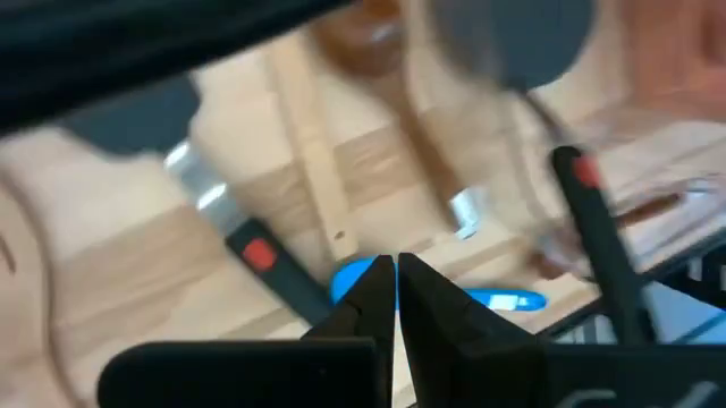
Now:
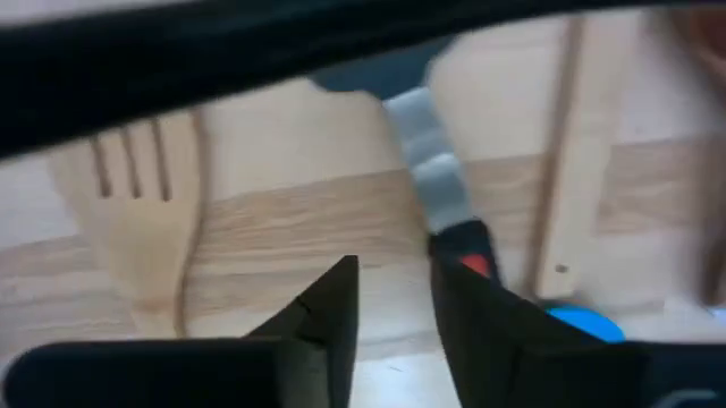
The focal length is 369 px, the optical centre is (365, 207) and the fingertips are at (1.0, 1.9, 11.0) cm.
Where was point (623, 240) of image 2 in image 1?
[379, 204]
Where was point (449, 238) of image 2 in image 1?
[236, 240]
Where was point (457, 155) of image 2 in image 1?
[230, 180]
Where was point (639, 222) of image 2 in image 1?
[384, 189]
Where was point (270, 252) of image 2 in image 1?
[119, 287]
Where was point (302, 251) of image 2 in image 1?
[142, 280]
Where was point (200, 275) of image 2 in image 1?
[67, 323]
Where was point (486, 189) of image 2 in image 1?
[269, 195]
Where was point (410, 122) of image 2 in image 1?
[185, 167]
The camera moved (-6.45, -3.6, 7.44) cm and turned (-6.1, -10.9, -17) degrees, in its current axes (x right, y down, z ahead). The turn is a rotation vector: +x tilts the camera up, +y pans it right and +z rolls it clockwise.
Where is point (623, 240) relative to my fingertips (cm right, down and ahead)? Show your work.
Same point in image 1: (379, 204)
Lens distortion: small
With the camera's turn undone = (379, 204) rotated by (6.1, 10.9, 17) degrees = (456, 179)
Shift in x = 456 - 623 = -167 px
Pixels from centre = 456 - 365 = 91 px
Depth = (focal length * move right - pixels from centre * move ahead) / shift = (369 * (-6.45) - 91 * 7.44) / (-167) = (-2380.05 - 677.04) / (-167) = -3057.09 / (-167) = 18.3 cm
Right of the camera ~ 13.0 cm
Down from the camera ~ 1.7 cm
From the fingertips = (right, down, depth) - fingertips = (13.0, 1.7, 18.3) - (1.0, 1.9, 11.0) = (12.0, -0.2, 7.3) cm
Between the fingers? no
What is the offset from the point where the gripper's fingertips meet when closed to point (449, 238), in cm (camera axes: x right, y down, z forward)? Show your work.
Same point in image 1: (236, 240)
Lens distortion: small
With the camera's turn undone = (236, 240) rotated by (6.1, 10.9, 17) degrees = (312, 173)
Shift in x = 312 - 449 = -137 px
Pixels from centre = 312 - 365 = -53 px
Depth = (focal length * move right - pixels from centre * move ahead) / shift = (369 * (-6.45) - (-53) * 7.44) / (-137) = (-2380.05 - (-394.32)) / (-137) = -1985.73 / (-137) = 14.5 cm
Right of the camera = (x - centre x) * depth / focal length = (449 - 365) * 14.5 / 369 = 3.3 cm
Down from the camera = (y - centre y) * depth / focal length = (238 - 207) * 14.5 / 369 = 1.2 cm
From the fingertips = (right, down, depth) - fingertips = (3.3, 1.2, 14.5) - (1.0, 1.9, 11.0) = (2.3, -0.7, 3.5) cm
Between the fingers? no
